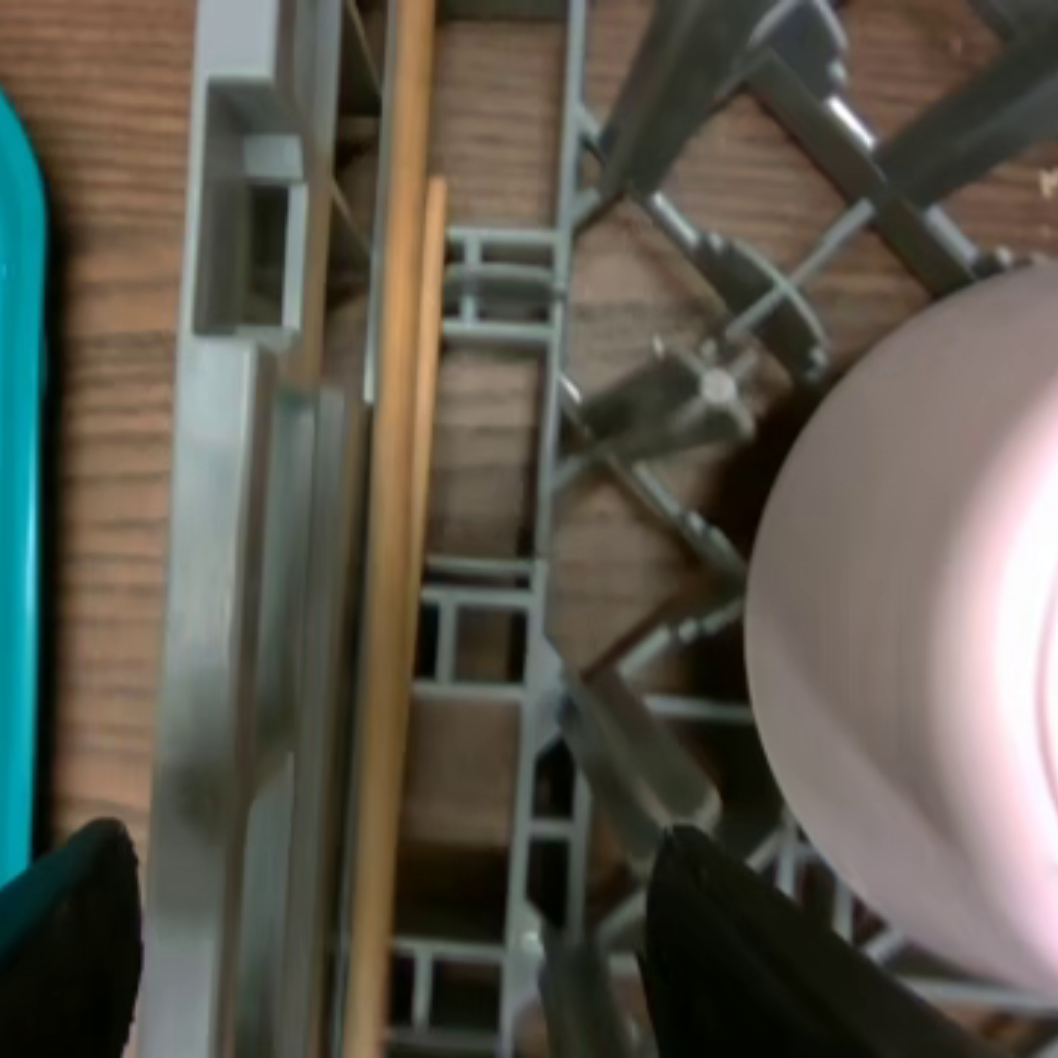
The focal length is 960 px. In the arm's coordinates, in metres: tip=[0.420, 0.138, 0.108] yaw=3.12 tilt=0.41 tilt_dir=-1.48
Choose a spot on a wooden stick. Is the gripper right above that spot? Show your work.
Wooden stick: pixel (401, 130)
Going straight down, the gripper lands at: (410, 705)
Error right in the image ≈ -0.002 m
Error up in the image ≈ 0.105 m
Image right, in the arm's axes = (cos(yaw), sin(yaw)) = (cos(3.12), sin(3.12)) = (-1.000, 0.022)
Image up, in the arm's axes = (-sin(yaw), cos(yaw)) = (-0.022, -1.000)
Move = error right × image right + error up × image up = -0.002 × (-1.000, 0.022) + 0.105 × (-0.022, -1.000) = (0.000, -0.105) m
Goal = tip + move = (0.420, 0.138) + (0.000, -0.105) = (0.420, 0.033) m
Length of the move = √(0.000² + (-0.105)²) = 0.105 m
Lined up (within 0.02 m)? 0.105 ≥ 0.02, so no
